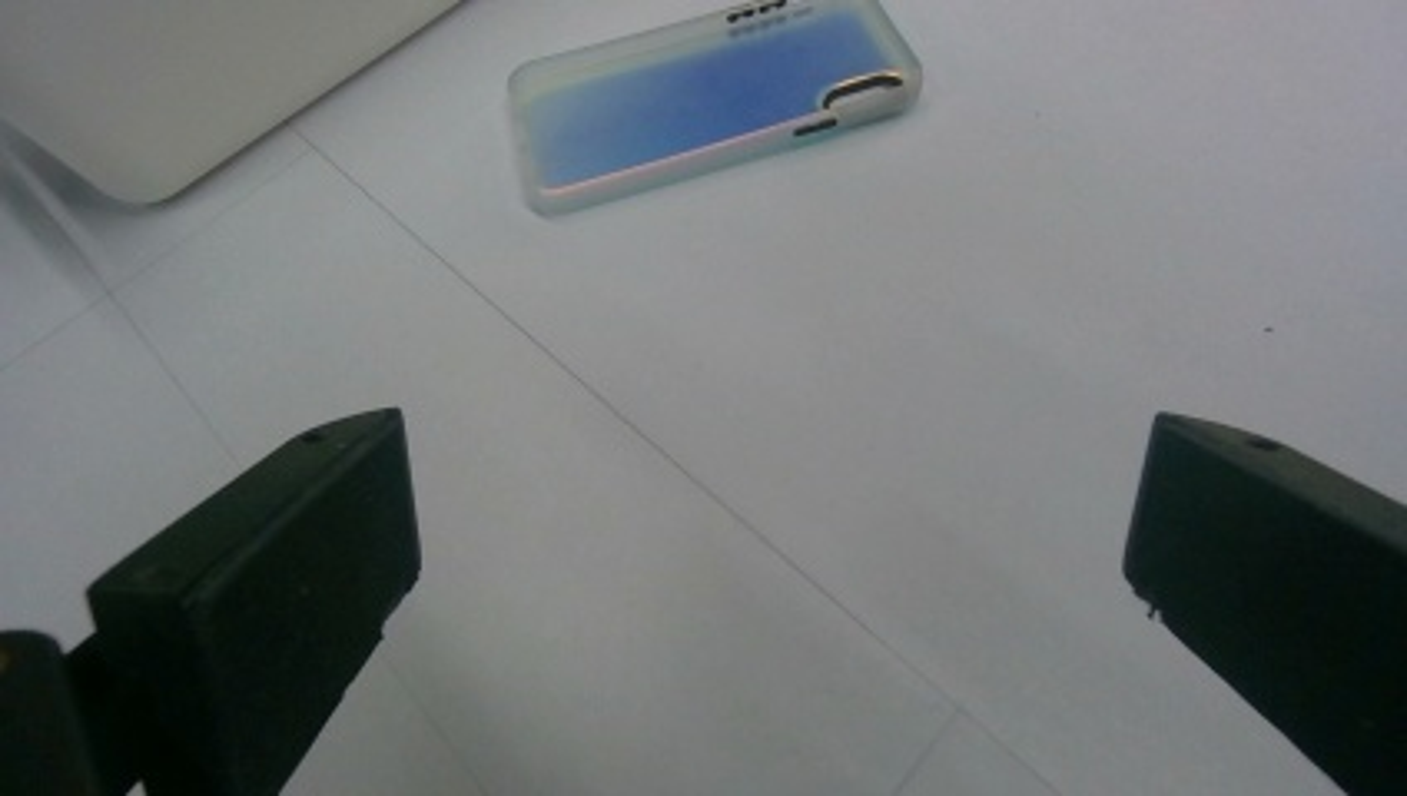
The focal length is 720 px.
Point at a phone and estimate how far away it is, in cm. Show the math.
Location: (711, 101)
Edge pixels: (516, 146), (899, 37)
Span in the image = √((899 - 516)² + (146 - 37)²) = 398 px
Physical span ≈ 15.3 cm
Depth = focal length × physical span / span in the image = 720 × 15.3 / 398 = 27.7 cm
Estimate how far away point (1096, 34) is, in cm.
26.4
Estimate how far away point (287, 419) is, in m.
0.231
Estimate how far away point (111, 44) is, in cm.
23.5
